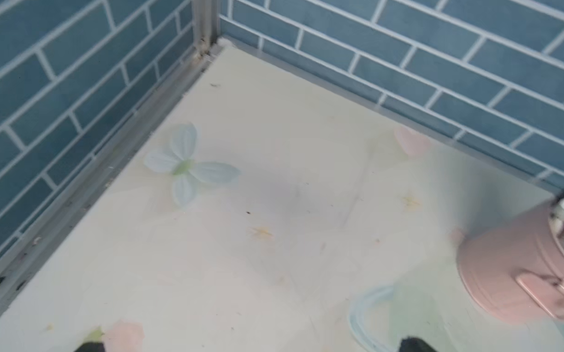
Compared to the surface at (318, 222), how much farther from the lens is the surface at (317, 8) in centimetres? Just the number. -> 6.7
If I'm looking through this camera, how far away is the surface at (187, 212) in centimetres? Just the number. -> 35.4
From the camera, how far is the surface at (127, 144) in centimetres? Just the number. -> 38.1
